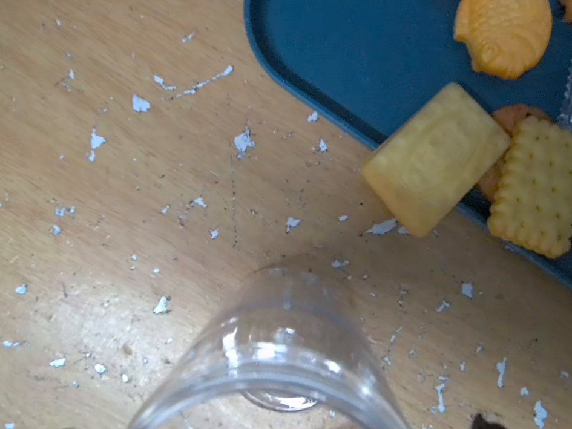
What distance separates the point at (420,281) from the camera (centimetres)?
The camera sees the point at (420,281) at a depth of 18.4 centimetres.
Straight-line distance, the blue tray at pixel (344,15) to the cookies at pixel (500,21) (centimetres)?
The Euclidean distance from the blue tray at pixel (344,15) to the cookies at pixel (500,21) measures 6.3 centimetres.
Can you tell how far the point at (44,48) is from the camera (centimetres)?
In camera coordinates, the point at (44,48) has a depth of 18.1 centimetres.
